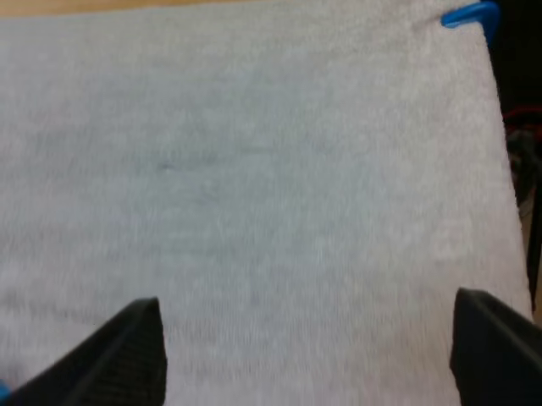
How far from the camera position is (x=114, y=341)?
0.091 meters

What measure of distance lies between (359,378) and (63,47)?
0.423m

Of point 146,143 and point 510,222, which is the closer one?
point 510,222

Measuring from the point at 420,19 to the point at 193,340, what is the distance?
36.4 centimetres

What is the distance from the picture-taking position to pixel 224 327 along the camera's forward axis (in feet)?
1.283

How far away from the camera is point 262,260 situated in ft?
1.351

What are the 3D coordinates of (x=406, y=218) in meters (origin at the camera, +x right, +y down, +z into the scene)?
(0.105, 0.006, 0.418)

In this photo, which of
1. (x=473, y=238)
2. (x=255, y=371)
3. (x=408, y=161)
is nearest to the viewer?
(x=255, y=371)

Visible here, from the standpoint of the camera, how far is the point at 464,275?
395 mm

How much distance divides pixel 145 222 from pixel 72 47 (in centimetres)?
21.7

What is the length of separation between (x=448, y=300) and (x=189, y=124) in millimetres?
269

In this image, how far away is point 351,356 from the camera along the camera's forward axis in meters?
0.375

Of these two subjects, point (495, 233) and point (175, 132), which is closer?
point (495, 233)

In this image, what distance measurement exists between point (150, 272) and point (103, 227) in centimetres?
6.0

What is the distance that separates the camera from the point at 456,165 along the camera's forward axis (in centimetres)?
43.5

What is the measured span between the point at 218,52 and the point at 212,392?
0.315 metres

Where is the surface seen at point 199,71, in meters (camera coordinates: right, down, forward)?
(-0.075, -0.134, 0.498)

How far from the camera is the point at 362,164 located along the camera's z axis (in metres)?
0.442

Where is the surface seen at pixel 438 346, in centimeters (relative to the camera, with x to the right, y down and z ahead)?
(11.6, 9.8, 37.4)

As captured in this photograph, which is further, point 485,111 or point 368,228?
point 485,111

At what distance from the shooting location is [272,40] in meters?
0.506

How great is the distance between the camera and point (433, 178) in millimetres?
431

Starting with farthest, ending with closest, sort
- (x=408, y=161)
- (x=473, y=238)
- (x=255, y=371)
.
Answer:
(x=408, y=161) > (x=473, y=238) > (x=255, y=371)
